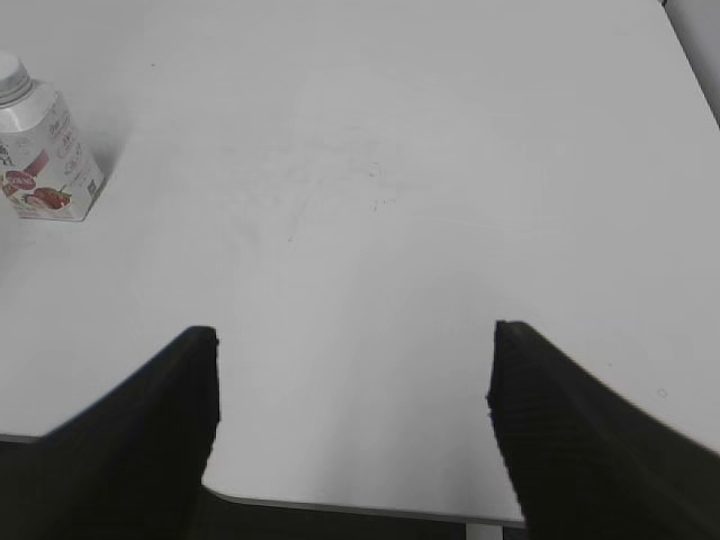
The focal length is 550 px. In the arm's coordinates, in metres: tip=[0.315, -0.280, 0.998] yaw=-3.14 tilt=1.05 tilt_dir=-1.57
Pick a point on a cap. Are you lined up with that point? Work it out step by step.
Cap: at (16, 83)
Going straight down, the gripper lands at: (351, 539)
Offset right in the picture ≈ -0.219 m
Offset up in the picture ≈ 0.254 m
Picture right, in the arm's axes = (cos(yaw), sin(yaw)) = (cos(-3.14), sin(-3.14)) = (-1.000, -0.002)
Picture up, in the arm's axes = (-sin(yaw), cos(yaw)) = (0.002, -1.000)
Move = offset right × picture right + offset up × picture up = -0.219 × (-1.000, -0.002) + 0.254 × (0.002, -1.000) = (0.220, -0.254) m
Goal = tip + move = (0.315, -0.280) + (0.220, -0.254) = (0.535, -0.534) m
Length of the move = √(0.220² + (-0.254)²) = 0.336 m
Lined up (within 0.02 m)? 0.336 ≥ 0.02, so no
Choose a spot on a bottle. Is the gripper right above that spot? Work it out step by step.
Bottle: at (51, 177)
Going straight down, the gripper lands at: (351, 539)
Offset right in the picture ≈ -0.219 m
Offset up in the picture ≈ 0.235 m
Picture right, in the arm's axes = (cos(yaw), sin(yaw)) = (cos(-3.14), sin(-3.14)) = (-1.000, -0.002)
Picture up, in the arm's axes = (-sin(yaw), cos(yaw)) = (0.002, -1.000)
Move = offset right × picture right + offset up × picture up = -0.219 × (-1.000, -0.002) + 0.235 × (0.002, -1.000) = (0.219, -0.235) m
Goal = tip + move = (0.315, -0.280) + (0.219, -0.235) = (0.534, -0.515) m
Length of the move = √(0.219² + (-0.235)²) = 0.321 m
Lined up (within 0.02 m)? 0.321 ≥ 0.02, so no
